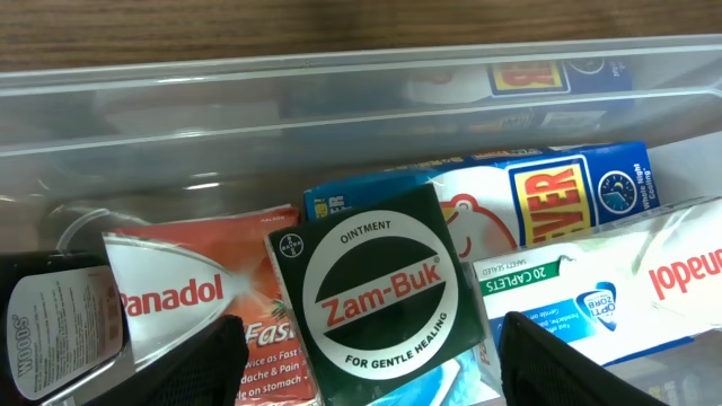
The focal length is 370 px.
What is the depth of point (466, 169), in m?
0.165
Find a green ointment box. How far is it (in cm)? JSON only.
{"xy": [378, 294], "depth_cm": 12.3}
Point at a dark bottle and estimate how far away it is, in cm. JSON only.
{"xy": [56, 328], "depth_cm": 11.1}
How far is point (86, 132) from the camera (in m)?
0.100
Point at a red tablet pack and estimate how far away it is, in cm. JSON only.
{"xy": [193, 298], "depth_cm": 12.9}
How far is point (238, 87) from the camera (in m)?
0.089
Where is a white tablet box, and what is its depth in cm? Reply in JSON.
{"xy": [632, 283], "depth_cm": 13.6}
